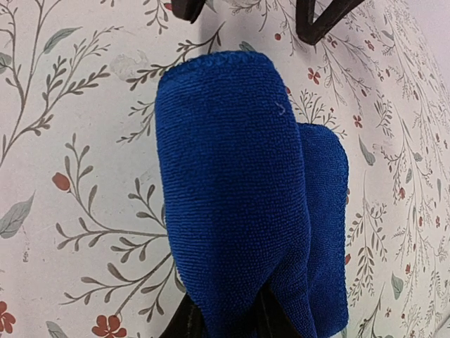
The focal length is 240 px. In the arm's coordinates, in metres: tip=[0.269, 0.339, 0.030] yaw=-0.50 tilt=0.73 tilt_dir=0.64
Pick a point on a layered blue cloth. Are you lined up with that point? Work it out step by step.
Layered blue cloth: pixel (247, 214)
Where the gripper would land if lowered straight down: (229, 289)
Offset right in the picture ≈ -0.004 m
Offset up in the picture ≈ 0.033 m
Picture right, in the arm's axes = (cos(yaw), sin(yaw)) = (cos(-0.50), sin(-0.50)) = (0.878, -0.479)
Picture up, in the arm's axes = (-sin(yaw), cos(yaw)) = (0.479, 0.878)
Move = offset right · picture right + offset up · picture up = -0.004 · (0.878, -0.479) + 0.033 · (0.479, 0.878) = (0.012, 0.031) m
Goal = tip + move = (0.269, 0.339) + (0.012, 0.031) = (0.281, 0.370) m
Length of the move = √(0.012² + 0.031²) = 0.033 m
Lined up (within 0.02 m)? 0.033 ≥ 0.02, so no
